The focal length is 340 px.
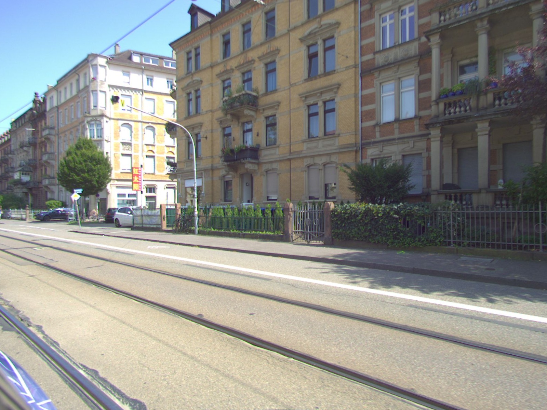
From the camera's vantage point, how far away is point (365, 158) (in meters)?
18.2

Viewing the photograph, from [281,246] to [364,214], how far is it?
324cm

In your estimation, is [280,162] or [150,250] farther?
[280,162]

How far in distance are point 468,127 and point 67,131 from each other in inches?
2099

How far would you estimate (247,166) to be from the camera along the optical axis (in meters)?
23.1

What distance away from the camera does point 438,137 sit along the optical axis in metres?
13.7

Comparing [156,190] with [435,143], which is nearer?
[435,143]

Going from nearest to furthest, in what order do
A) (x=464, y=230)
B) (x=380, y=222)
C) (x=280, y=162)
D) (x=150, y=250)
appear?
(x=464, y=230), (x=380, y=222), (x=150, y=250), (x=280, y=162)

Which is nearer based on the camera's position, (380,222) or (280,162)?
(380,222)

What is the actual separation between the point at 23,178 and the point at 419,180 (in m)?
69.0

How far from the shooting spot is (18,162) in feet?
232

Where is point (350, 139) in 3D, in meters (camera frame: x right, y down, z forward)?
(4.27, -3.50, 18.61)

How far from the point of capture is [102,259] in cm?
1016

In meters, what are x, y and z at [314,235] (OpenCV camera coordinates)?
(1.57, 1.12, 12.97)

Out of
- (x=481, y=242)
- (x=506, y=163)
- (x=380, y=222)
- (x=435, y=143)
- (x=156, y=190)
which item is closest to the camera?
(x=481, y=242)

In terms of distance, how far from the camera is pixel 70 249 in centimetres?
1275

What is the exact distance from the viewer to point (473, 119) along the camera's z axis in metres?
12.7

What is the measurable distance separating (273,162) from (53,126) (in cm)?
4850

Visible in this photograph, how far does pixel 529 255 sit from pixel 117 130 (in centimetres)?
4580

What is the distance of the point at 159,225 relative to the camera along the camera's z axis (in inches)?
826

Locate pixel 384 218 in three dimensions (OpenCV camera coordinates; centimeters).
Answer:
(363, 42, 1099)

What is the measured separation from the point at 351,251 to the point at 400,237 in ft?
5.24

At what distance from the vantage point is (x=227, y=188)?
27.3m
